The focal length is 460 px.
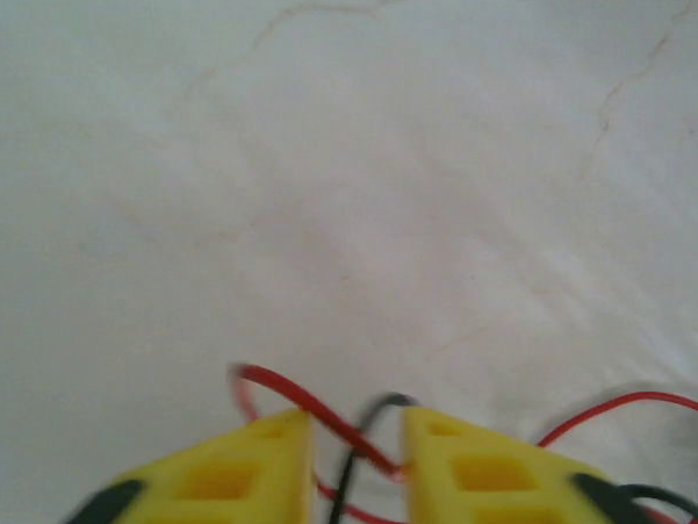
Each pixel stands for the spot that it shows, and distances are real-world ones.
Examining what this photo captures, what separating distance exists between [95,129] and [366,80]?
4.59 inches

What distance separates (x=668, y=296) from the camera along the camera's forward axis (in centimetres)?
19.3

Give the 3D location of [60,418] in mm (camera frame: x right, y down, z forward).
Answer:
(-100, 55, 158)

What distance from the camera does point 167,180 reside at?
18.3 cm

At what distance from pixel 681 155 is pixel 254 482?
0.783 feet

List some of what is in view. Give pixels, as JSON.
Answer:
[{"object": "red wire", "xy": [285, 393]}]

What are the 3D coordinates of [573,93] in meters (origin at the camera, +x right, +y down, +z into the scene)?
(0.106, -0.080, 0.215)

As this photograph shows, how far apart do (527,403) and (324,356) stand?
0.08 m

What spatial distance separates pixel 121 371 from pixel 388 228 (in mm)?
114

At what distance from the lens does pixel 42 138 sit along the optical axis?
0.599 feet

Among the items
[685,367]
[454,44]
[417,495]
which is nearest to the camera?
[417,495]

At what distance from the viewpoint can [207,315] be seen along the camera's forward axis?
0.17 m

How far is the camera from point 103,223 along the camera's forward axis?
0.579 ft

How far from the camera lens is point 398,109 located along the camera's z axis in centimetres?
20.3

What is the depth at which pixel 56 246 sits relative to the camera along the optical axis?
17.2 centimetres

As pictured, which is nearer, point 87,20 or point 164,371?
point 164,371

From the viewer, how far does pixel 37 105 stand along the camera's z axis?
0.19 metres

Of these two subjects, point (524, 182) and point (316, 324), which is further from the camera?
point (524, 182)
